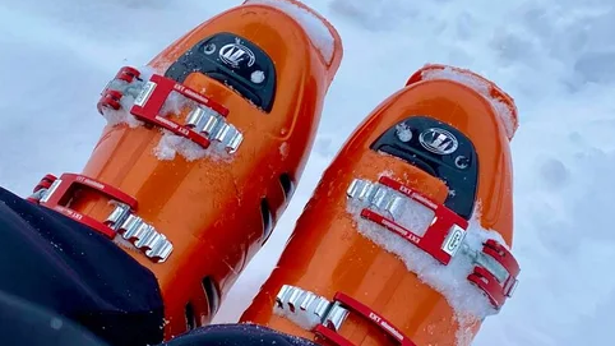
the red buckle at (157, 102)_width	3.1 cm
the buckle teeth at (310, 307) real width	1.6 cm
